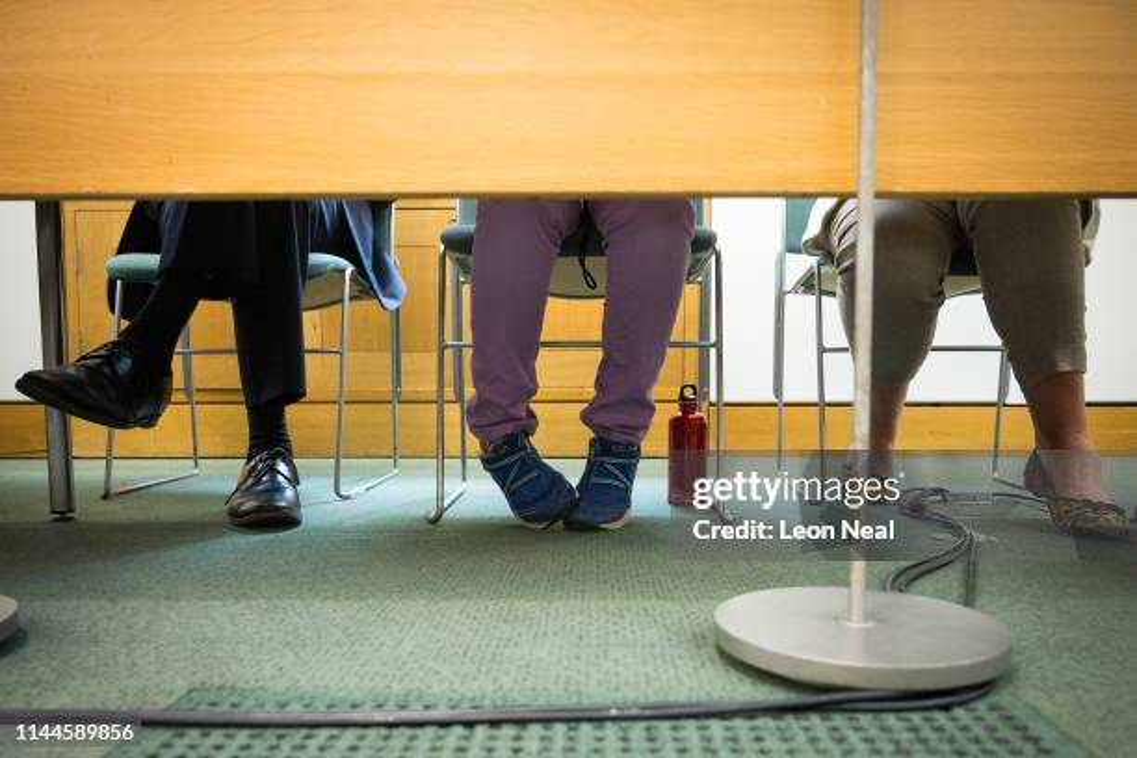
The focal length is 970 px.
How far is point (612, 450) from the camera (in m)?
1.64
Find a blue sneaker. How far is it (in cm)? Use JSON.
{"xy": [528, 482], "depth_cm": 164.1}
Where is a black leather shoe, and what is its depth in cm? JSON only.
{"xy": [104, 387], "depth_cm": 151.7}
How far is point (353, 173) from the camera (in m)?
1.03
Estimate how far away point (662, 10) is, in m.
1.02
